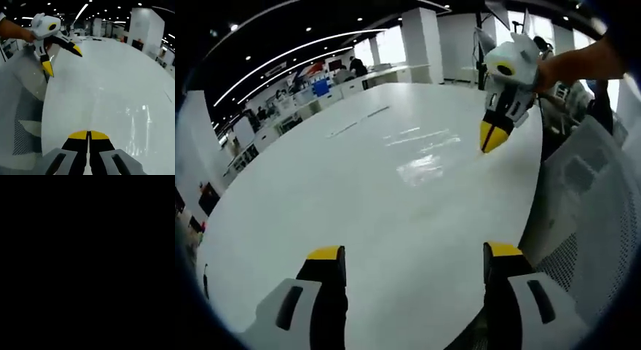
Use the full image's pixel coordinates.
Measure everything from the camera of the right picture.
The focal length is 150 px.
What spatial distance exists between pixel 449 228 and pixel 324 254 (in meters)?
0.157

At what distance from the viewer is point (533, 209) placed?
0.613 ft

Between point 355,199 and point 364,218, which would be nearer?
point 364,218

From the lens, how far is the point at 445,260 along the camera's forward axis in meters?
0.163

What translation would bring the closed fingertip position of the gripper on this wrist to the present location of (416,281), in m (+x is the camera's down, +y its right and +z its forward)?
(0.072, 0.007, 0.024)

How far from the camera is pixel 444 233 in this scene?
0.190m

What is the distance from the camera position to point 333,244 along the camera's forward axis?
19.4 cm

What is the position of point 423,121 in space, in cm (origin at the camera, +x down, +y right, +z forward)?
(-16.2, 3.4, 43.8)

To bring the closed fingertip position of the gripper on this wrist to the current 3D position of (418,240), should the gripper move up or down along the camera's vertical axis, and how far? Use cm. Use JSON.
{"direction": "down", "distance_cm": 3.3}

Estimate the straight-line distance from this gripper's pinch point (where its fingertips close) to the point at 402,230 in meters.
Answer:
0.083

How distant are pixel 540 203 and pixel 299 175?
1.810 ft

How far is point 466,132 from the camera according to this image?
1.198 ft

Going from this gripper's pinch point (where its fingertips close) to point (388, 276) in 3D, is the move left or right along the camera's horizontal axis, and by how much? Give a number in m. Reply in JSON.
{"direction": "left", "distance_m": 0.026}

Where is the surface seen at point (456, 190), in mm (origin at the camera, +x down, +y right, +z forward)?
(23, 70, 239)

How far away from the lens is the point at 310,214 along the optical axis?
240mm

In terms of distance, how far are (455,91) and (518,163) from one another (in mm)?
583

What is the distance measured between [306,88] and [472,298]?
2.809m

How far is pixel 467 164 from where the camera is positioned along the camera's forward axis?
277 millimetres

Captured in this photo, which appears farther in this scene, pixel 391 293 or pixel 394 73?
pixel 394 73

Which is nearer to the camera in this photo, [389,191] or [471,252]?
[471,252]

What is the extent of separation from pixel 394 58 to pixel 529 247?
18.274 feet

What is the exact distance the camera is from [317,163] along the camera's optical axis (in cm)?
36.2

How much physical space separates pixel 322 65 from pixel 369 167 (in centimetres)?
589.9

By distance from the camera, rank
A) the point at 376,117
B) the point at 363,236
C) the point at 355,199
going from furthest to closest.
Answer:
1. the point at 376,117
2. the point at 355,199
3. the point at 363,236

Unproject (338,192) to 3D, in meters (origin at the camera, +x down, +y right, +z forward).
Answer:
(0.032, -0.142, 0.272)

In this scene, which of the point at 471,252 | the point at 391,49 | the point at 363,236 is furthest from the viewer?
the point at 391,49

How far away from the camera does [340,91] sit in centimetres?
209.1
